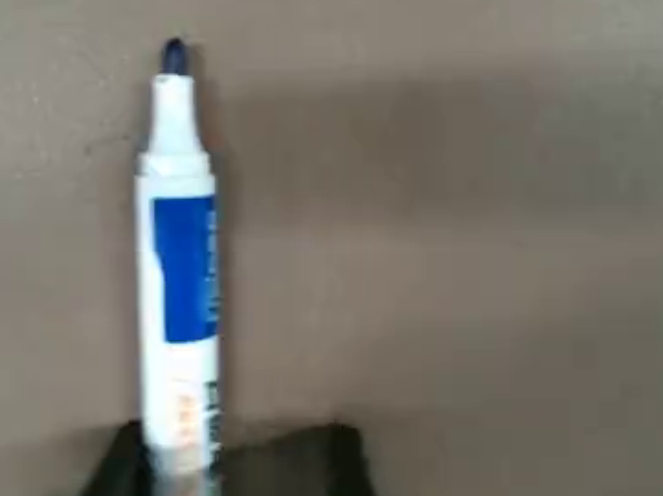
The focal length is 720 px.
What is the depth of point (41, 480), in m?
0.156
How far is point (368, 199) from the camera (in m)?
0.146
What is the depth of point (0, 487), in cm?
15.6
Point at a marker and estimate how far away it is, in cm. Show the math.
Location: (175, 180)
Opposite edges: (141, 352), (218, 350)
Size in the image = sqrt((218 - 141)**2 + (352 - 350)**2) = 77 px
True size ~ 1.5 cm
Depth = focal length * true size / size in the image = 720 * 1.5 / 77 = 14.0 cm
